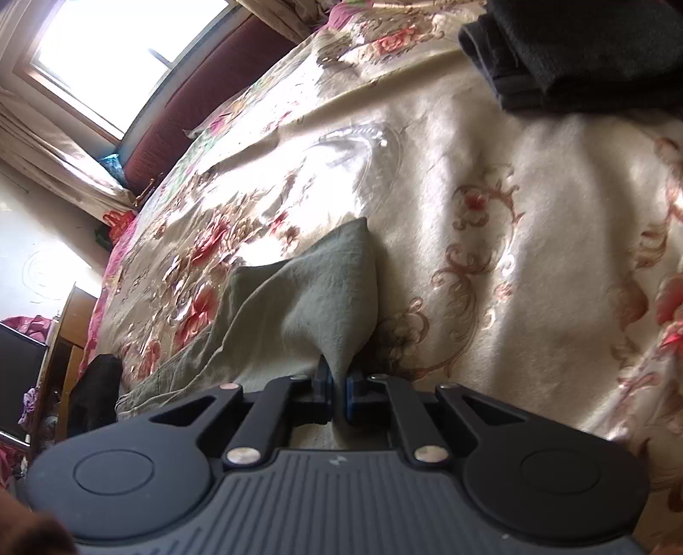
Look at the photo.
**what depth is pixel [557, 364] at**
It's about 118mm away.

**what depth is pixel [161, 111] at**
It's about 1746mm away.

**what depth is pixel [201, 316] at**
It's about 345mm away.

**what depth is pixel [548, 208] at**
It's about 154mm away.

**what depth is pixel [403, 118] at**
It's about 288mm away.

